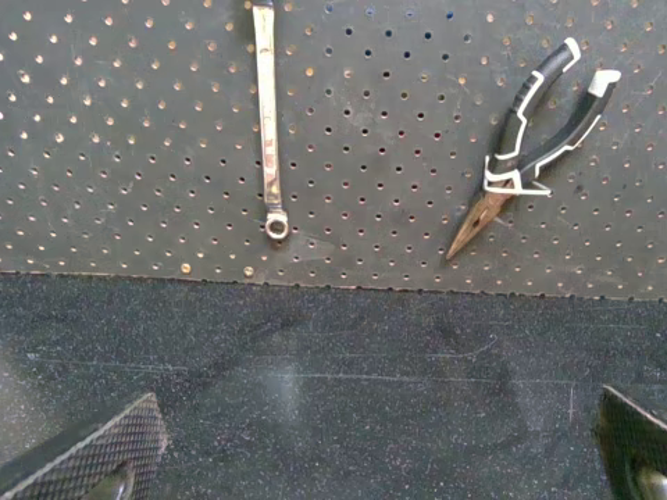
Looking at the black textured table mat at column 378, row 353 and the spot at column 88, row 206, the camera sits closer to the black textured table mat at column 378, row 353.
